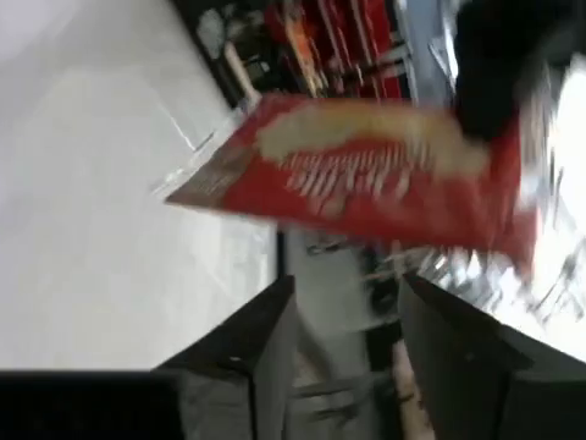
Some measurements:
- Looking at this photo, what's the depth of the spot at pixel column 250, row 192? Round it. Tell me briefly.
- 20 centimeters, roughly.
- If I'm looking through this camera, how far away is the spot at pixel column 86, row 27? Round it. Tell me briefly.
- Approximately 34 centimeters.
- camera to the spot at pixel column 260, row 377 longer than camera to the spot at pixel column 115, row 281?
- No
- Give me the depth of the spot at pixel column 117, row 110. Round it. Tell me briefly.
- About 35 centimeters from the camera.
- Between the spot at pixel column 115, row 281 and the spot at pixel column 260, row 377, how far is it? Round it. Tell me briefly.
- approx 27 centimeters
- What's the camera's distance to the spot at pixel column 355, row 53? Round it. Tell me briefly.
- Around 347 centimeters.
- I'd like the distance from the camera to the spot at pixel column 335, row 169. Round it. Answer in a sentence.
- I'd estimate 20 centimeters.
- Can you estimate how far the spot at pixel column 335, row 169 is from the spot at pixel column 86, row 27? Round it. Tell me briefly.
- roughly 28 centimeters
